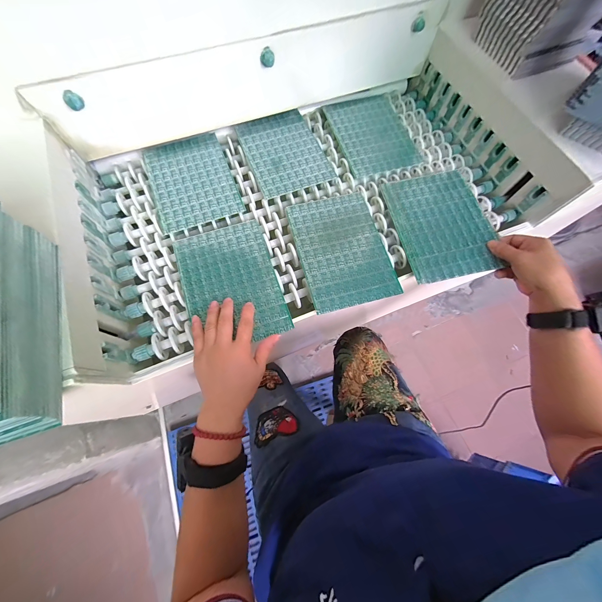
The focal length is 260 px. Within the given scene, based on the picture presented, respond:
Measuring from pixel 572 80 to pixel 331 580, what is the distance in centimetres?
79.5

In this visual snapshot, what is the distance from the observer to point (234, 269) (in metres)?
0.41

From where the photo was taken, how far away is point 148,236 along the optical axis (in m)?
0.44

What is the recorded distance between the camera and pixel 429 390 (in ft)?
4.12

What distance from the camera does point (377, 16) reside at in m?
0.49

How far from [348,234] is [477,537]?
0.38 metres

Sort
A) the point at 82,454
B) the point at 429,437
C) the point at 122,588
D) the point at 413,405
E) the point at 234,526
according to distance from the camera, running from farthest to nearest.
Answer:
the point at 122,588, the point at 82,454, the point at 413,405, the point at 429,437, the point at 234,526

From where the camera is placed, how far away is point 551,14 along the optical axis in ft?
1.25

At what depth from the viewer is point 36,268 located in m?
0.27

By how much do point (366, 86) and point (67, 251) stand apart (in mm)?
650

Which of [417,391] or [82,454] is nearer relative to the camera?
[82,454]

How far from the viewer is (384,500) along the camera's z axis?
0.25 meters

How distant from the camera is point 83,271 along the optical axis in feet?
1.12

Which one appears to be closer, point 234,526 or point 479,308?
point 234,526

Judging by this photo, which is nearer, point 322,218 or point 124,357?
point 124,357

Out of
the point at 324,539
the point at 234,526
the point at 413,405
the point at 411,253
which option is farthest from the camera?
the point at 413,405

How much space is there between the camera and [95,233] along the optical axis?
1.345 feet

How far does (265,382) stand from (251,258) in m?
0.39

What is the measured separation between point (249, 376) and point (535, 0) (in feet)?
2.28

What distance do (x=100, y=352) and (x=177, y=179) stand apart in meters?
0.32

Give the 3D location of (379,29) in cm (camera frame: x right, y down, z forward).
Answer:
(15.1, -52.2, 49.9)

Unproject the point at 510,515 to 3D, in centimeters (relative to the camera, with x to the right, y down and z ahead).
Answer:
(15.4, 15.7, 19.1)

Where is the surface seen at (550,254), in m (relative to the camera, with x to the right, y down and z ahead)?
(0.348, -0.064, 0.362)
